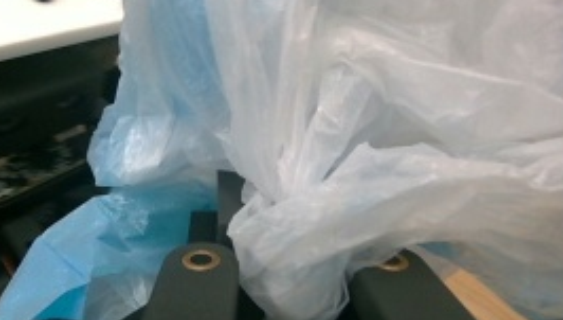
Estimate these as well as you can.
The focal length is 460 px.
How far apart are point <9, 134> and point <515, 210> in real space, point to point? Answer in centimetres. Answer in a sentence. The straight-line distance between point <9, 134> and point <515, 210> is 12.8 centimetres.
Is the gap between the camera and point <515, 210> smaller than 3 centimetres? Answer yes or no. No.
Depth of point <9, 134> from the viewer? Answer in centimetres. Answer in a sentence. In this image, the depth of point <9, 134> is roughly 12.7 centimetres.
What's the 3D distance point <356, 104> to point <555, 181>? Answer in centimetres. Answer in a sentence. From point <356, 104> to point <555, 181> it is 3.2 centimetres.
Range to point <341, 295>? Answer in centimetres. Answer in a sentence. Relative to the camera, point <341, 295> sits at a depth of 7.7 centimetres.
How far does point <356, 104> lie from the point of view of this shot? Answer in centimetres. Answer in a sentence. Relative to the camera, point <356, 104> sits at a depth of 7.8 centimetres.
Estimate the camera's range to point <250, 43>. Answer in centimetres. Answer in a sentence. The distance from the camera to point <250, 43> is 7.8 centimetres.
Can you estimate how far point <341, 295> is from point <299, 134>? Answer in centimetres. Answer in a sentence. The 3D distance between point <299, 134> and point <341, 295> comes to 2.7 centimetres.
